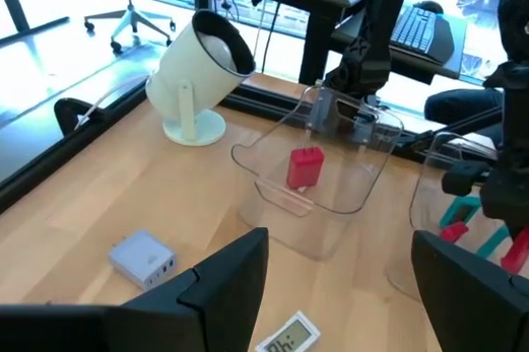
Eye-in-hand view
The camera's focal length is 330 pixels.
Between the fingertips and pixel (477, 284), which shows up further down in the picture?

pixel (477, 284)

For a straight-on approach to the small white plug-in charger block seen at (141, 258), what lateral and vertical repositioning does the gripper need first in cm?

19.2 left and 13.9 down

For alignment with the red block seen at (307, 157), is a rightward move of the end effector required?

no

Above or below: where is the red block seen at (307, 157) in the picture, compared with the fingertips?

above

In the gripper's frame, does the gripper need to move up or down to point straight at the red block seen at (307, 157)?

down

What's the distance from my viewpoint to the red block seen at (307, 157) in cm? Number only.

48.1

